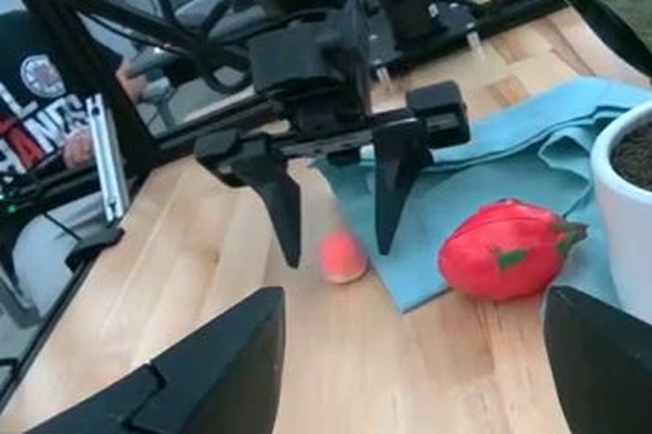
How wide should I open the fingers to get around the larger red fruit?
Side to side, the width of the larger red fruit is about 5.4 centimeters.
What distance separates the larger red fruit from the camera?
Seen from the camera, the larger red fruit lies at a depth of 29.4 centimeters.
